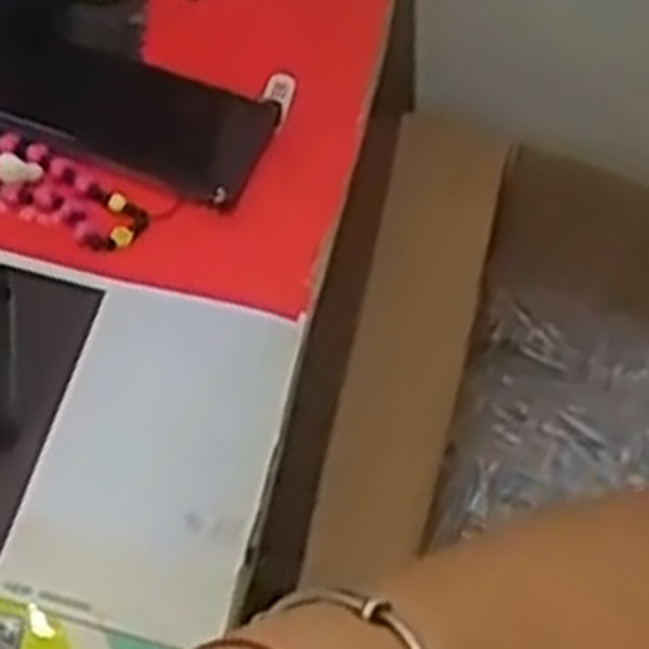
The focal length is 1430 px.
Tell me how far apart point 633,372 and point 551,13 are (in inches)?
9.24

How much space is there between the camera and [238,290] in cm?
61.0

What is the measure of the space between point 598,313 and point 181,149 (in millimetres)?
359

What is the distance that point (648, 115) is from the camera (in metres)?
0.967

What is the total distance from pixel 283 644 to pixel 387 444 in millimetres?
505

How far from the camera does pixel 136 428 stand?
21.99 inches

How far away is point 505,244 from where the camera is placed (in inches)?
35.19

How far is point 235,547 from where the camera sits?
53.2 centimetres

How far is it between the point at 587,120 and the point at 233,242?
1.387ft

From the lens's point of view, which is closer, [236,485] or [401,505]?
[236,485]

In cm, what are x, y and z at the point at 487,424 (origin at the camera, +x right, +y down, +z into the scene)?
(9.8, 6.0, 89.6)

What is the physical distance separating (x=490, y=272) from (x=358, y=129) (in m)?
0.240

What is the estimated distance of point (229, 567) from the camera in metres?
0.532

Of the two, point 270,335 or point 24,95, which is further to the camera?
point 24,95

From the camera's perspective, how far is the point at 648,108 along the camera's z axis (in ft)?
3.137

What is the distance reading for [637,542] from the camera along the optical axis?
415 mm

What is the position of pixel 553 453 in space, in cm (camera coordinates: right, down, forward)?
(13.4, 7.5, 87.7)

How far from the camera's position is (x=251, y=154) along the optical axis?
0.683m

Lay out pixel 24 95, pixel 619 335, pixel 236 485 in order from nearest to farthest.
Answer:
pixel 236 485
pixel 24 95
pixel 619 335

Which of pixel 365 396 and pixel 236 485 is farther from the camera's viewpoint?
pixel 365 396

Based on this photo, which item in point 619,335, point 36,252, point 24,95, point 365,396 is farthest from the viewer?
point 619,335

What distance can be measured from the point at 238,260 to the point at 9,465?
0.475 feet

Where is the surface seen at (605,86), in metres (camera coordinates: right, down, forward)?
(0.179, -0.153, 0.932)
